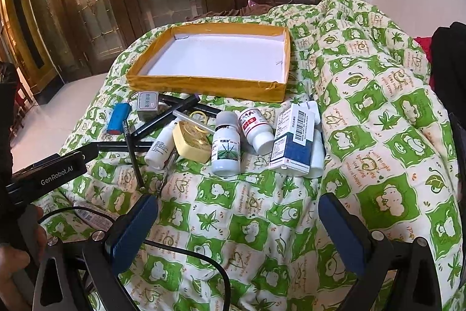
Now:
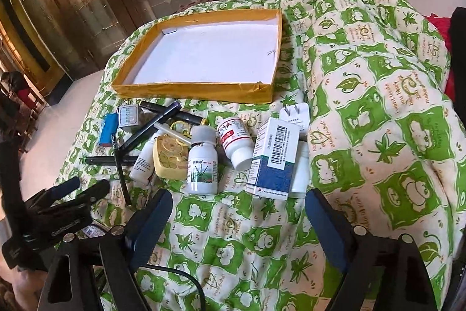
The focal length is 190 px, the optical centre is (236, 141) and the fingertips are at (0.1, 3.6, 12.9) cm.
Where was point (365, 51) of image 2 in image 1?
[363, 59]
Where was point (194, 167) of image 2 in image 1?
[221, 146]
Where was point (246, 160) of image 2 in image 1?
[268, 142]
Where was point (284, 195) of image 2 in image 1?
[306, 168]
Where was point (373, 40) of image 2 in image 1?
[368, 53]
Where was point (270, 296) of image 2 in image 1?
[307, 259]
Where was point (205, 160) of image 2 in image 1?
[232, 140]
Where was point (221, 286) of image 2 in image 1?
[247, 265]
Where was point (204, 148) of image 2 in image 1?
[230, 130]
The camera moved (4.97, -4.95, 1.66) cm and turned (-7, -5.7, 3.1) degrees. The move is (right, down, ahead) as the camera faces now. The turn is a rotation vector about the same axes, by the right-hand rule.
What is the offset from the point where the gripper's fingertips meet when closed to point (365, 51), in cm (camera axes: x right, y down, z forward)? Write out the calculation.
Match in image 1: (363, 59)
Lens distortion: too large to triangulate
Depth ≈ 14.4 cm
Right of the camera ≈ 13.0 cm
Down from the camera ≈ -9.0 cm
From the fingertips = (right, down, depth) − fingertips = (13.0, -9.0, 14.4) − (0.1, 3.6, 12.9) = (12.9, -12.6, 1.5) cm
Between the fingers? no
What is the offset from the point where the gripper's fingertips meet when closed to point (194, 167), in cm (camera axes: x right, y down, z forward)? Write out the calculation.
Match in image 1: (221, 146)
Lens distortion: small
Without the rotation = (221, 146) rotated by (7, 5.7, -3.1) degrees = (240, 123)
Disparity in x = 240 − 194 = 46 px
Pixels from centre = 240 − 236 = 4 px
Depth = (focal length × move right − pixels from centre × move ahead) / disparity = (190 × 4.97 − 4 × 1.66) / 46 = (944.3 − 6.64) / 46 = 937.66 / 46 = 20.4 cm
Right of the camera ≈ -4.7 cm
Down from the camera ≈ 3.0 cm
From the fingertips = (right, down, depth) − fingertips = (-4.7, 3.0, 20.4) − (0.1, 3.6, 12.9) = (-4.8, -0.6, 7.5) cm
Between the fingers? no
